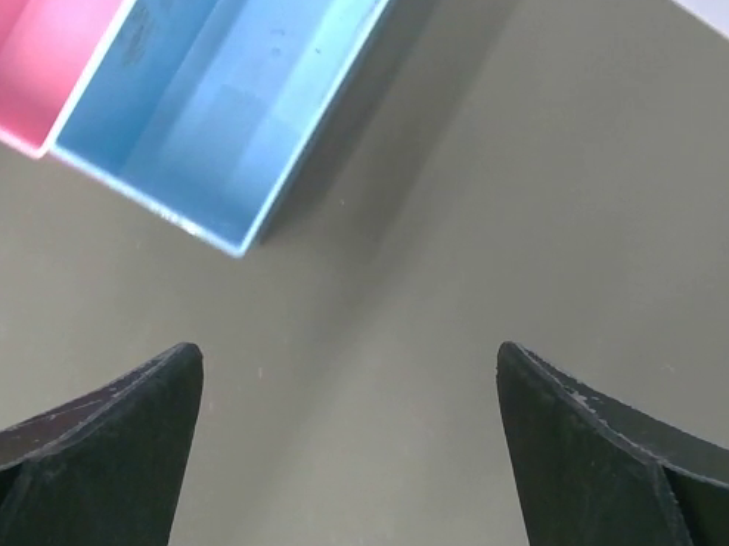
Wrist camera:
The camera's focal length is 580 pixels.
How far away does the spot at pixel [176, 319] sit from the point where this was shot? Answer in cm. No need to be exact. 26 cm
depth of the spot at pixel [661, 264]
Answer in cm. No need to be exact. 28 cm
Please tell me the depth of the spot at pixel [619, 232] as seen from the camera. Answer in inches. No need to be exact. 11 in
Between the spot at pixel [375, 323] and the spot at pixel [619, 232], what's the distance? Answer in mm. 124 mm
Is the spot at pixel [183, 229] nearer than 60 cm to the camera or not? yes
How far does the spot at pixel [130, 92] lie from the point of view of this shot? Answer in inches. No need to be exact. 9 in
